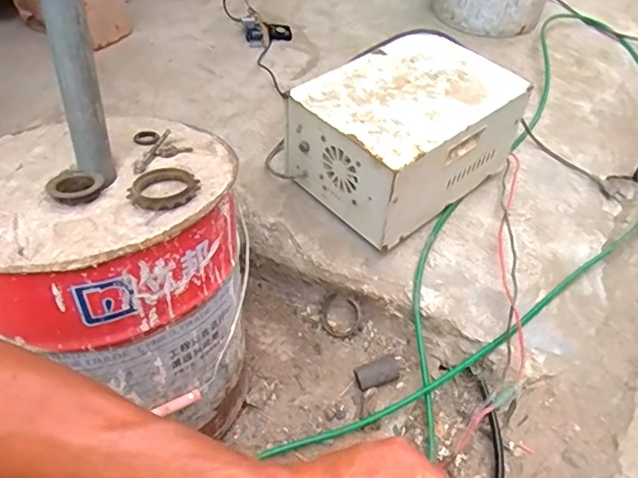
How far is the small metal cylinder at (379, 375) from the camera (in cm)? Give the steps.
Edge pixels: (355, 380), (399, 364)
Actual size ≈ 6.2 cm
Size in pixels = sqrt((399 - 355)^2 + (380 - 364)^2) = 47 px
Focal length ≈ 530 px
Depth = focal length * actual size / size in pixels = 530 * 6.2 / 47 = 69.9 cm
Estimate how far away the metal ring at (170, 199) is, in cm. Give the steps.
Edge pixels: (127, 195), (200, 187)
Actual size ≈ 6.7 cm
Size in pixels = sqrt((200 - 127)^2 + (195 - 187)^2) = 73 px
Depth = focal length * actual size / size in pixels = 530 * 6.7 / 73 = 48.6 cm
